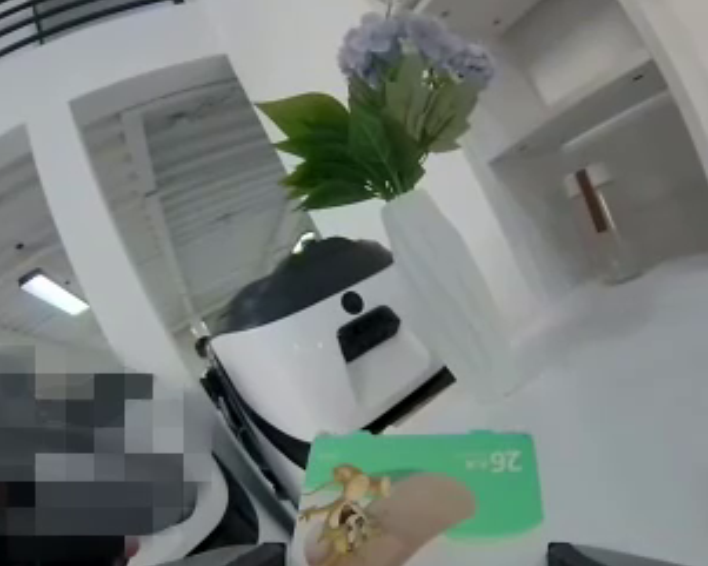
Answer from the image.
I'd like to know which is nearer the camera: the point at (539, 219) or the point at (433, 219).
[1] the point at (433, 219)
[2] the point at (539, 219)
[1] the point at (433, 219)
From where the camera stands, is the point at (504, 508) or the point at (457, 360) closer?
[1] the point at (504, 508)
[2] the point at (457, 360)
[1] the point at (504, 508)
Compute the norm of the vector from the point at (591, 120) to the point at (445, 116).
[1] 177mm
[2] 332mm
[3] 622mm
[2] 332mm
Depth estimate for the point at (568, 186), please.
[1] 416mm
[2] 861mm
[1] 416mm
